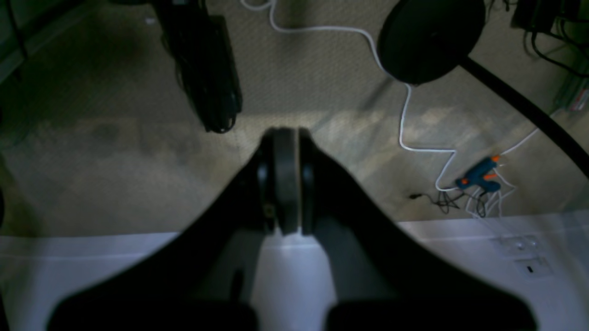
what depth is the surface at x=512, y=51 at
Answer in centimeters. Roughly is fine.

Roughly 36 centimeters.

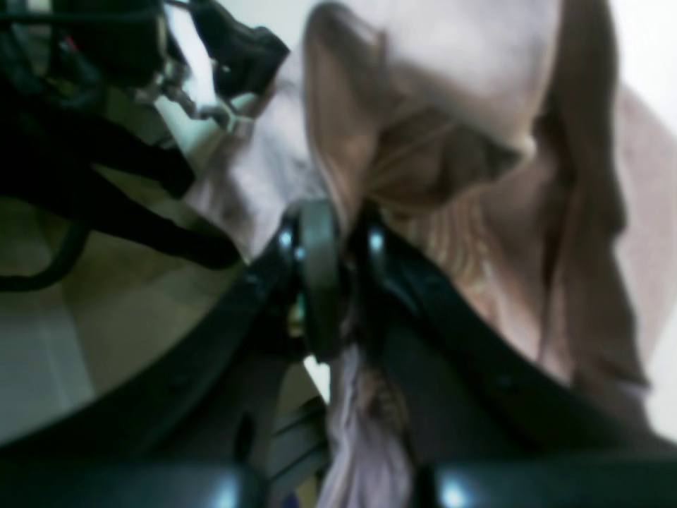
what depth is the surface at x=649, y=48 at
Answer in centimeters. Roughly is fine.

Roughly 19 centimeters.

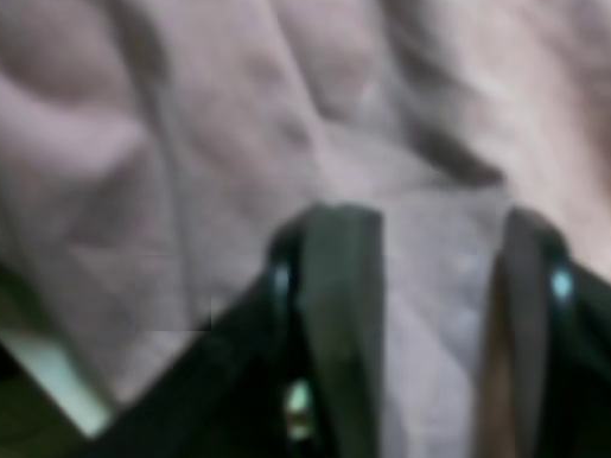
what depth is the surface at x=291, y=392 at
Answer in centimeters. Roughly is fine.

Roughly 9 centimeters.

